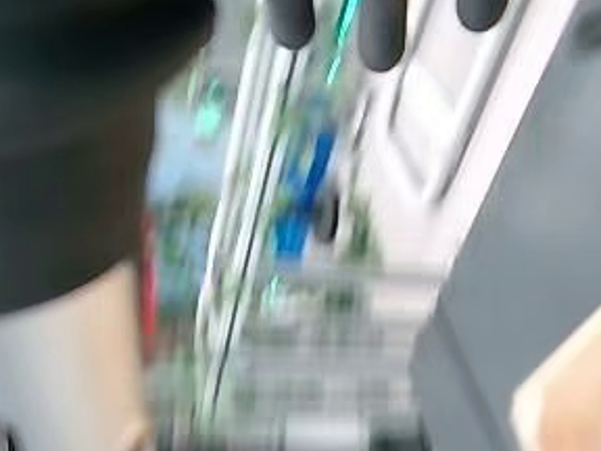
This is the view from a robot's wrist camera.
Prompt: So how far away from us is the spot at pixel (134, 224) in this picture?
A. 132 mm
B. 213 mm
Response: A

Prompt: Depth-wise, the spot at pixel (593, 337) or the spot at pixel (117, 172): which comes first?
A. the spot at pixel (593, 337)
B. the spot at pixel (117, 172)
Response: B

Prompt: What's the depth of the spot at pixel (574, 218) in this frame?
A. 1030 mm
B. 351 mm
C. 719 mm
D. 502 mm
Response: C

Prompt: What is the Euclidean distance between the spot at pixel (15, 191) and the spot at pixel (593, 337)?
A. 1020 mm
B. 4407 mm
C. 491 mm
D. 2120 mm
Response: C

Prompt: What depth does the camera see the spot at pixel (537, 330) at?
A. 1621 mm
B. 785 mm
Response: B

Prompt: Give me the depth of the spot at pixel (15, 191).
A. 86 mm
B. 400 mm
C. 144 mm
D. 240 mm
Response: A

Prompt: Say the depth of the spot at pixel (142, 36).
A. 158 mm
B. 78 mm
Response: B

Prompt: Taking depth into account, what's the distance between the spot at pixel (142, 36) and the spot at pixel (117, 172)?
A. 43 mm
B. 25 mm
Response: B

